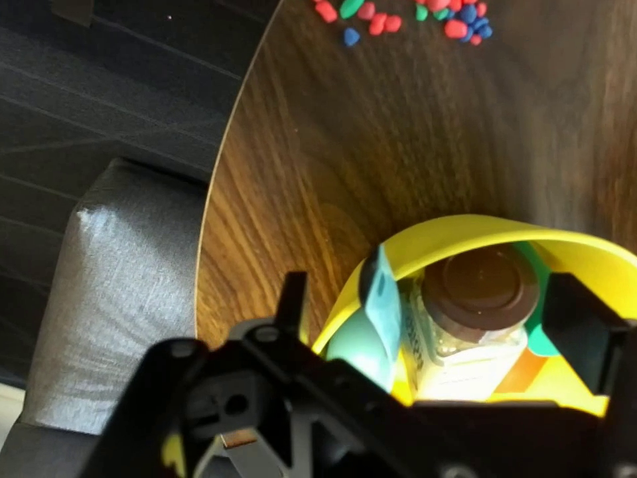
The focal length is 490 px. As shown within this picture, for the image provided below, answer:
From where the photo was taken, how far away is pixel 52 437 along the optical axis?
3.924 feet

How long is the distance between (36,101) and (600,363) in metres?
1.230

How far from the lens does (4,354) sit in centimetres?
149.7

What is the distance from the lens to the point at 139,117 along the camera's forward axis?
3.725ft

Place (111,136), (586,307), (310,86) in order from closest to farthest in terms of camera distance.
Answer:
(586,307), (310,86), (111,136)

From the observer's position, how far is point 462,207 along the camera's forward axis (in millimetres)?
244

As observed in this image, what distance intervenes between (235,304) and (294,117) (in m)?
0.107

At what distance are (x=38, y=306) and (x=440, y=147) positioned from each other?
1483mm

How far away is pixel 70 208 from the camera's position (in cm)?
124.5

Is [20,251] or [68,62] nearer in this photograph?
[68,62]

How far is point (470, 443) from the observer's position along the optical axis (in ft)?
0.276

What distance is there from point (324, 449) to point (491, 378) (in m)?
0.152

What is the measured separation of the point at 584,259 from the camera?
0.215 meters

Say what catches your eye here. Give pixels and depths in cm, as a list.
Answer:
- yellow bowl [471,232]: 19.0 cm

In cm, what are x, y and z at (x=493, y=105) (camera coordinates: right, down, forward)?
(7.8, -6.0, 21.4)

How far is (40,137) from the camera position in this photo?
3.724ft

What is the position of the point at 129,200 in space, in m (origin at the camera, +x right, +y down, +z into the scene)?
(-0.379, -0.076, 0.990)

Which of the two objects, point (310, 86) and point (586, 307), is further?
point (310, 86)
